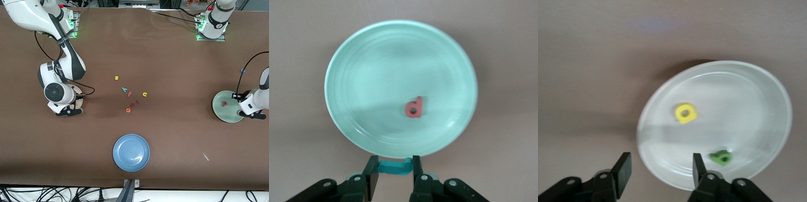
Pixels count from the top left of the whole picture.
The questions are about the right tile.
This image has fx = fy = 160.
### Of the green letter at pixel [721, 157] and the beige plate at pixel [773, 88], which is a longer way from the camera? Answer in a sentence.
The green letter is deeper.

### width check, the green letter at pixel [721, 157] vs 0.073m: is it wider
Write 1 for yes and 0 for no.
0

